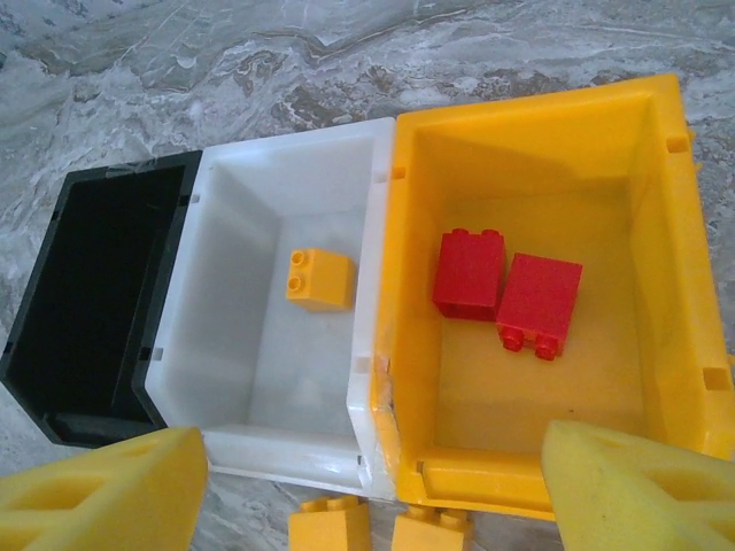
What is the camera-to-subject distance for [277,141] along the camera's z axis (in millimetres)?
247

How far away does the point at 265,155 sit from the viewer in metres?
0.25

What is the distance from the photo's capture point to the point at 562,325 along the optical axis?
203 mm

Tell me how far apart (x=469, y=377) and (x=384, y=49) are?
0.850ft

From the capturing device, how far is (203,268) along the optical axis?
9.87 inches

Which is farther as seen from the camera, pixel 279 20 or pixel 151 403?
pixel 279 20

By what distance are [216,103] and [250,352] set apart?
0.796ft

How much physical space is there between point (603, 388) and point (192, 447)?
198mm

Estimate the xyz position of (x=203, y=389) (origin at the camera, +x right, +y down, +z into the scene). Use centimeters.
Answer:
(-9.1, 6.3, 24.7)

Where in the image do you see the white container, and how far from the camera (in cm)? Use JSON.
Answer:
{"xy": [247, 442], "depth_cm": 23.1}

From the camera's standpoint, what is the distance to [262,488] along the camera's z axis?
0.880 feet

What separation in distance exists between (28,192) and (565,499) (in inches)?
22.28

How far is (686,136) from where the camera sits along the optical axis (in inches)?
6.70

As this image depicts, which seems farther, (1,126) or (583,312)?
(1,126)

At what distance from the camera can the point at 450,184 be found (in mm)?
251

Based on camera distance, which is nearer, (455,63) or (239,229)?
(239,229)

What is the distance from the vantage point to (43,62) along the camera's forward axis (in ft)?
1.81

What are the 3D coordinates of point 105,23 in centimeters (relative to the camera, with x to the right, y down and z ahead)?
(-31.4, -30.1, 52.8)

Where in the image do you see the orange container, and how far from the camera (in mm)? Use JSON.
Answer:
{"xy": [517, 115], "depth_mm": 201}
